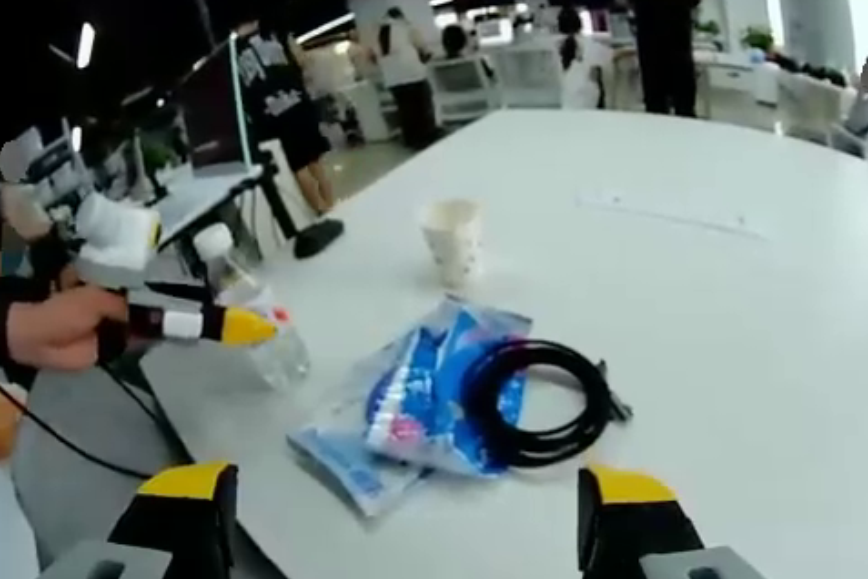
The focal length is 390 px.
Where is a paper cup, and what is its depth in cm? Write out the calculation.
Pixel: (454, 241)
Edge pixels: (428, 245), (477, 245)
Size in the image = 477 - 428 = 49 px
Physical size ≈ 5.2 cm
Depth = focal length · physical size / size in the image = 390 · 5.2 / 49 = 41.4 cm
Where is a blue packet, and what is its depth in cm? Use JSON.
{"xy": [423, 405], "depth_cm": 28.9}
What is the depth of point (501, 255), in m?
0.465
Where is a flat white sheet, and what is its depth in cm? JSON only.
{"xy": [668, 210], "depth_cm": 43.7}
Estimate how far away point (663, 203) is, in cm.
45.4
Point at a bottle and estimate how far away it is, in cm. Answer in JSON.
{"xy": [284, 357], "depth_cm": 35.2}
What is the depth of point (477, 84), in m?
2.391
